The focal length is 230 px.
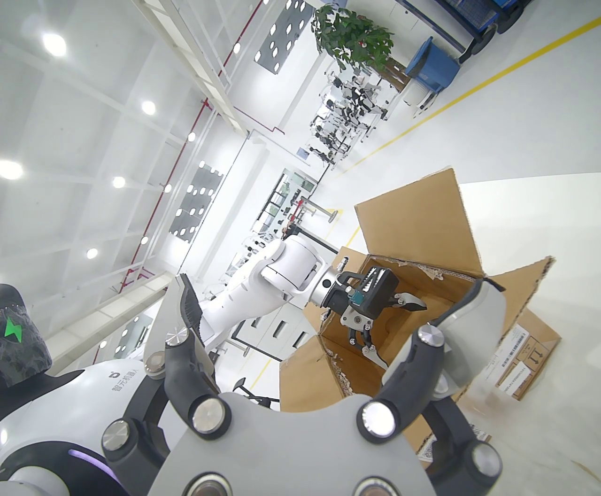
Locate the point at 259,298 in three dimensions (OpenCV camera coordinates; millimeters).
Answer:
(-95, 125, 436)

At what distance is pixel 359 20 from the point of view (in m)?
3.011

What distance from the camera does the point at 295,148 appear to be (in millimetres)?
4873

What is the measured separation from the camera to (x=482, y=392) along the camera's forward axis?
1.029 feet

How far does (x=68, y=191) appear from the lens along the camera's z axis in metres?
2.549

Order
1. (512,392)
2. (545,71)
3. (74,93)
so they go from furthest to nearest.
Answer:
(74,93)
(545,71)
(512,392)

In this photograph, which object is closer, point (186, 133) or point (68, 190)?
point (68, 190)

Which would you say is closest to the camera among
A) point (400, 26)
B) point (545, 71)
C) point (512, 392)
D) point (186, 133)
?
point (512, 392)

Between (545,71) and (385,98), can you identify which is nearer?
(545,71)

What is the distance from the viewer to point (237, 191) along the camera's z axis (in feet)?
15.915

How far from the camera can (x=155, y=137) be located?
136.30 inches

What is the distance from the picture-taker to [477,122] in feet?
6.049

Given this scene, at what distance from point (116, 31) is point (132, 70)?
17.72 inches

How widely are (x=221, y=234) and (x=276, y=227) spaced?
121.9 cm

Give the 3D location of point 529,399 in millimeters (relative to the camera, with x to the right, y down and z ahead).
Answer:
(268, 206, 262)

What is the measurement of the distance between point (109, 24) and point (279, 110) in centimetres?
307.4

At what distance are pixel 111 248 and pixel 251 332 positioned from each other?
4.100 metres

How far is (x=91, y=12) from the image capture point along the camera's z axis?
187.7 cm

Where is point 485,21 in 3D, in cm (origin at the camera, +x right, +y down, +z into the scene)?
(192.8, -233.8, 239.9)

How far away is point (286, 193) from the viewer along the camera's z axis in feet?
16.079

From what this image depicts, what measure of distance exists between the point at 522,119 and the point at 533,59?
625 mm

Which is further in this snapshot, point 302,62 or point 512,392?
point 302,62

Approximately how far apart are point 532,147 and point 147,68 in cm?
402.1
